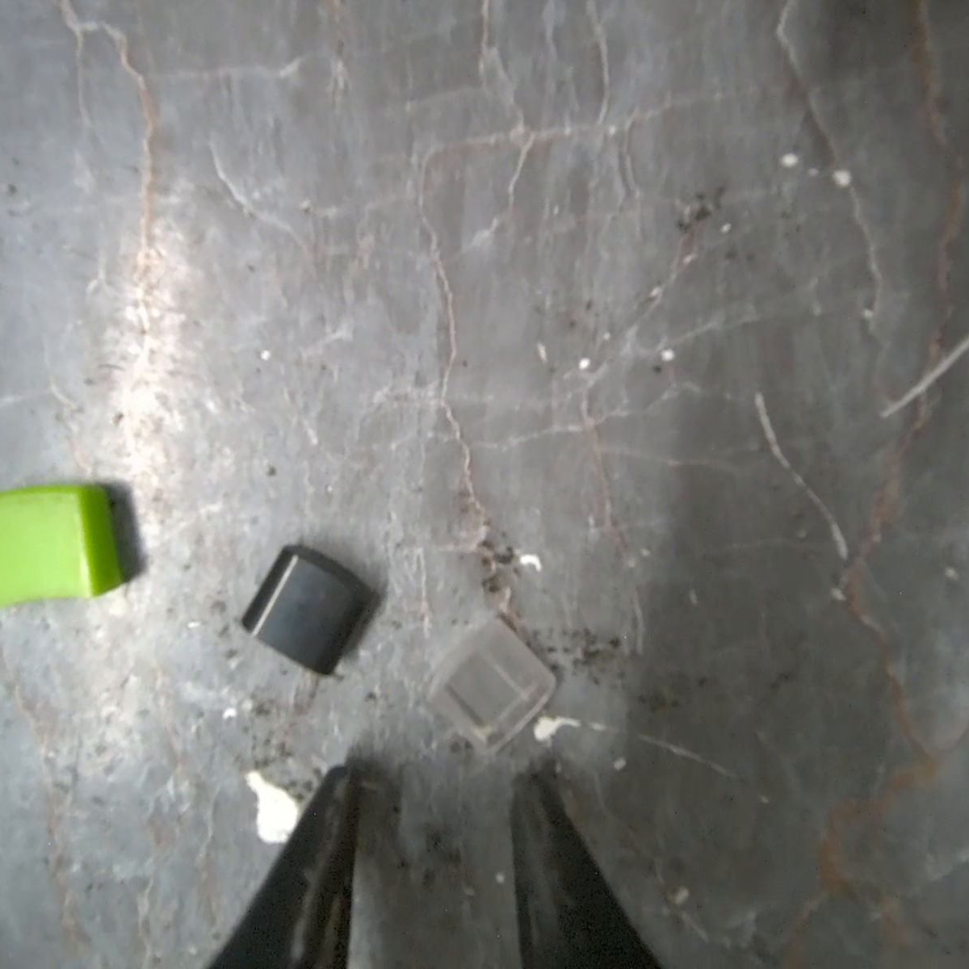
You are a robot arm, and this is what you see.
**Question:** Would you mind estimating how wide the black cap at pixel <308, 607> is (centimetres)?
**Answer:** around 1.6 centimetres

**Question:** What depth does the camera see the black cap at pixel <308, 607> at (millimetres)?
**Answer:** around 87 millimetres

